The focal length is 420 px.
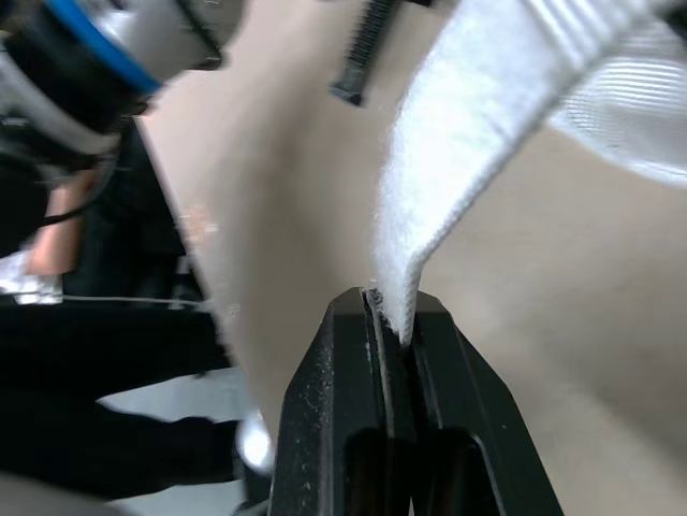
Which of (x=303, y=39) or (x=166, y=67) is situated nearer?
(x=166, y=67)

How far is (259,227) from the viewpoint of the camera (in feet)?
0.724

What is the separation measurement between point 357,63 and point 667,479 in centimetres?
15.2

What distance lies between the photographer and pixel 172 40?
0.587ft

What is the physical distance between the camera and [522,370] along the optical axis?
0.112 meters

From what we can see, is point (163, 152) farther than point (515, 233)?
Yes

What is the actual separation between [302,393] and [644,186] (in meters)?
0.102

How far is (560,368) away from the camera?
0.106m

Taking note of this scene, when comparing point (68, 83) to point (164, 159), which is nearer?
point (68, 83)

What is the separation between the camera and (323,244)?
0.182m

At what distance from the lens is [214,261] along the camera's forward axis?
24.3cm

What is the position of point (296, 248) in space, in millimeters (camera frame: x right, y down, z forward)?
(-23, -5, 194)

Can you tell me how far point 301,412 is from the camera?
0.060 m

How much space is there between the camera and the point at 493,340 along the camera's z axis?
12.0cm

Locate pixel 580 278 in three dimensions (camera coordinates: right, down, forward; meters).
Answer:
(0.062, 0.005, 0.110)

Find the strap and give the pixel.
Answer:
[462, 160]
